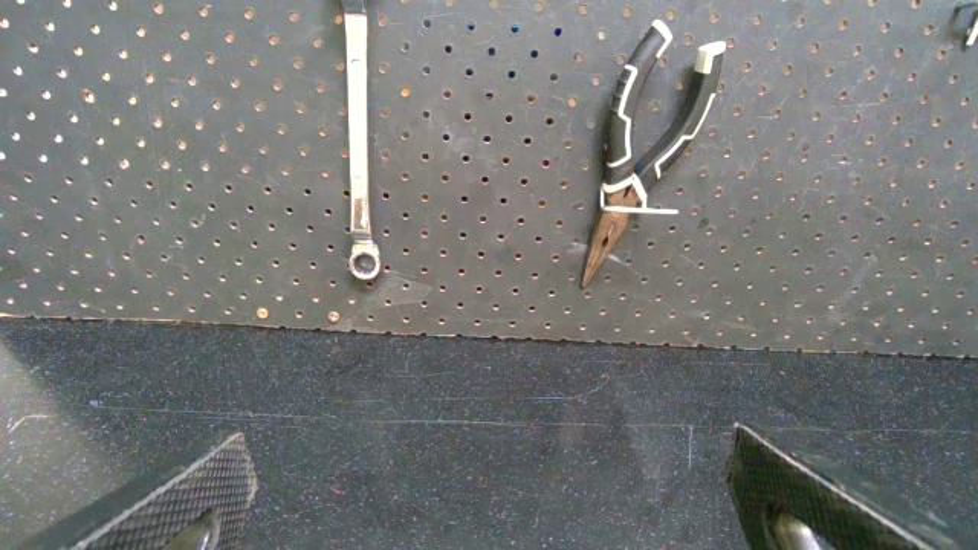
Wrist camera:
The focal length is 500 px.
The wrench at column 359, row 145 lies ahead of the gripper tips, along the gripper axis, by 24cm.
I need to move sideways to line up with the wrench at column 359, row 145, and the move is 9cm to the left.
